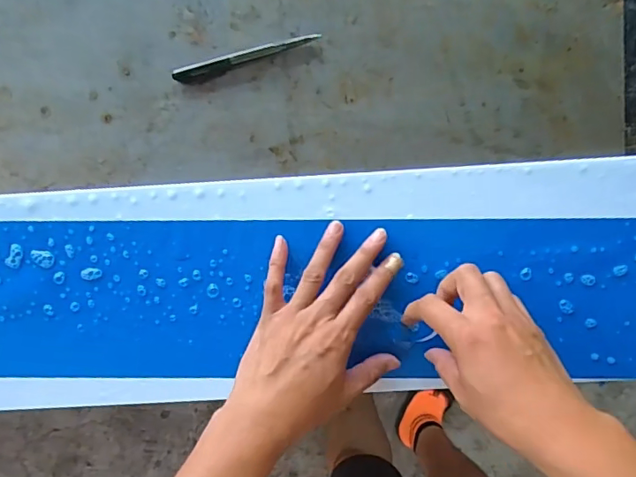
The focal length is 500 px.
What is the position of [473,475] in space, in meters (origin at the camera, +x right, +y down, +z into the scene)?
(0.289, 0.440, 0.921)

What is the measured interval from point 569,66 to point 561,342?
0.243 meters

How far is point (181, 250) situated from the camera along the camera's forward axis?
0.447 metres

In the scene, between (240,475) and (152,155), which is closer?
(240,475)

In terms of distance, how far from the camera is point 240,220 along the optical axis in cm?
44.4

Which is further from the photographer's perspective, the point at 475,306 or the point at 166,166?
the point at 166,166

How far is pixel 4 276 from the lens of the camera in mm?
454

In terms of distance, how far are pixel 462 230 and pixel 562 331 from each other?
12.8 cm

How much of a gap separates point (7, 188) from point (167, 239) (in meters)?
0.153

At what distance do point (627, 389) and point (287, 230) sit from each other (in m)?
1.164

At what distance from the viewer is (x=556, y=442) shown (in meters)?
0.319

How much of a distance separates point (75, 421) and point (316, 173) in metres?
1.108

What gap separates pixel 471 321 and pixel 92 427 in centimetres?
117.9

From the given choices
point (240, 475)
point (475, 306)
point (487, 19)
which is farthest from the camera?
point (487, 19)

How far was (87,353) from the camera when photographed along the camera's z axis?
1.517ft

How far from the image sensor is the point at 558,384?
34.0cm

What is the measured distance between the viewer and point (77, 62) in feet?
1.436

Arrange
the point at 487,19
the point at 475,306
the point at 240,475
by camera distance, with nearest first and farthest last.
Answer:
1. the point at 240,475
2. the point at 475,306
3. the point at 487,19

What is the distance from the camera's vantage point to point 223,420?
37.1 centimetres

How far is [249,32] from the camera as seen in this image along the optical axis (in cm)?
43.5

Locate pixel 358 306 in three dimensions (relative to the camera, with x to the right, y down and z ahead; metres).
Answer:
(0.033, 0.057, 0.411)

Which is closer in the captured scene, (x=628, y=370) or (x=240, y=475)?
(x=240, y=475)

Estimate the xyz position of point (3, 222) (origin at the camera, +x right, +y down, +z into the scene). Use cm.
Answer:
(-28.4, -1.5, 44.7)
